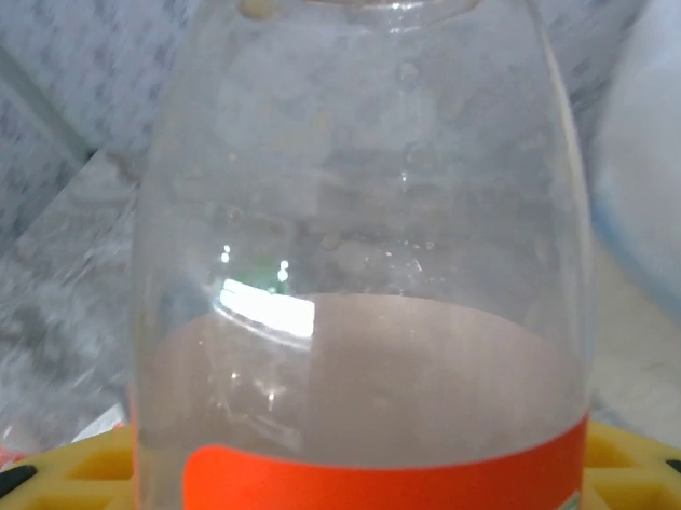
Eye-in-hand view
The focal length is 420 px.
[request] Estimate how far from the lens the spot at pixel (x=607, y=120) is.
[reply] About 219 mm
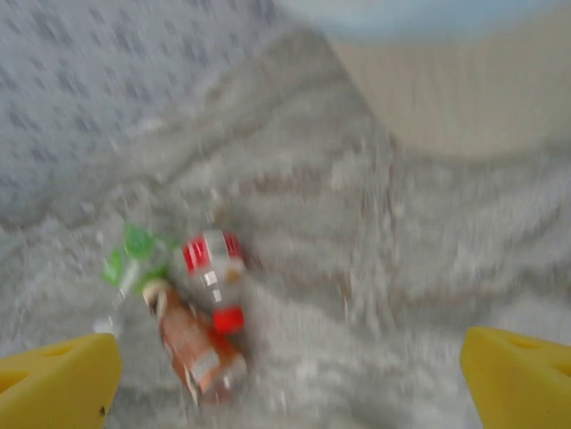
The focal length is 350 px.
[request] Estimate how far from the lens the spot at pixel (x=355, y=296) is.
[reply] About 333 mm
